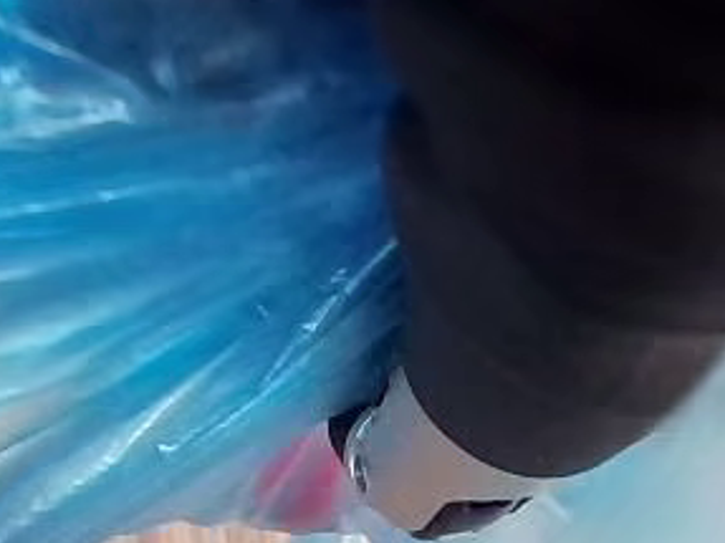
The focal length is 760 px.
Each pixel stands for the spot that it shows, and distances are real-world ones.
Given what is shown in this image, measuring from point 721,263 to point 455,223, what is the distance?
0.101 ft

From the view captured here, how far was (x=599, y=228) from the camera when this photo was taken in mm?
87

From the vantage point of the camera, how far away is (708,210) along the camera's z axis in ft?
0.258

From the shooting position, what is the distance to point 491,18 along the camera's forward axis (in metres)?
0.068

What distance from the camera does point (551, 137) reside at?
0.251 ft

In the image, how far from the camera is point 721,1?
0.062m

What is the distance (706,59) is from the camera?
0.066 metres

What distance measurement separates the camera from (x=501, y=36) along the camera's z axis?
6.8 centimetres

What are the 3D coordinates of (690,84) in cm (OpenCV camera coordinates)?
(2.9, -1.6, 6.9)

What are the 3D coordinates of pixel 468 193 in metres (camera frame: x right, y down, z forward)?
(0.012, -0.009, 0.089)

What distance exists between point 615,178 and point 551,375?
31mm

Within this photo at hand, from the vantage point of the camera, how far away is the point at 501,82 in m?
0.072

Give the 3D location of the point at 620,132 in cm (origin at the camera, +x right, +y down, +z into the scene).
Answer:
(2.5, -1.3, 7.5)

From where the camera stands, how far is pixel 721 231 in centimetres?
7.9

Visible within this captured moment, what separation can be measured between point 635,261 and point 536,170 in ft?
0.059
